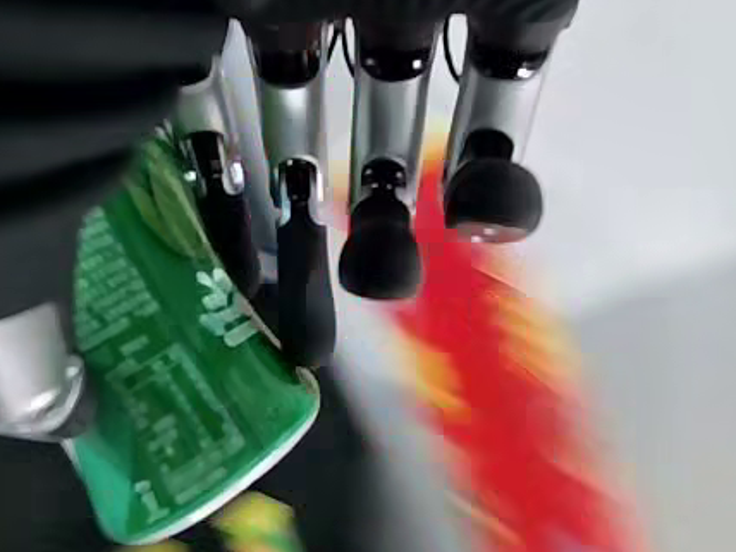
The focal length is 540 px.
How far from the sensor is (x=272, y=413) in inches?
4.91

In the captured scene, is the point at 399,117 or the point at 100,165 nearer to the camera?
the point at 100,165

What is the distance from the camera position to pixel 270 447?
121 millimetres

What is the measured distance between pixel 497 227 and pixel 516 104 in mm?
28

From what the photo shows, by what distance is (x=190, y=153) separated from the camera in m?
0.14

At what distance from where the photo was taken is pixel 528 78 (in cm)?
11.6

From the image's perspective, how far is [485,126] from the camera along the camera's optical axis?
122 mm

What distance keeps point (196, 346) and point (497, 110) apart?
8.7 centimetres

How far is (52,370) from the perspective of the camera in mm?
82

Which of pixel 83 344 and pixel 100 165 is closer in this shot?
pixel 100 165

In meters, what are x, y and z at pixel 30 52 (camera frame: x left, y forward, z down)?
(0.031, 0.049, -0.020)

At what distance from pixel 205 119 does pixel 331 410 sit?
63.7 centimetres

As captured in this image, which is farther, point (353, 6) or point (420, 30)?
point (420, 30)

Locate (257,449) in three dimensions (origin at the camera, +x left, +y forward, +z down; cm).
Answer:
(2.5, 12.0, 3.9)

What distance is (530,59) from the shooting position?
11.2cm

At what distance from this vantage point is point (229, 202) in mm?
145

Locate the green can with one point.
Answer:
(181, 375)
